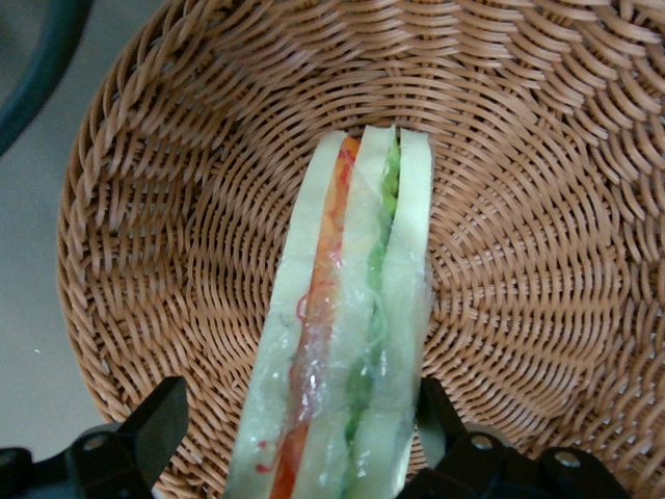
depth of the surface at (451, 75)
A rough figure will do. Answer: roughly 17 centimeters
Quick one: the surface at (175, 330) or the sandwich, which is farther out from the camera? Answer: the surface at (175, 330)
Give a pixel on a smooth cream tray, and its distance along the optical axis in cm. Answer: This photo doesn't show any smooth cream tray.
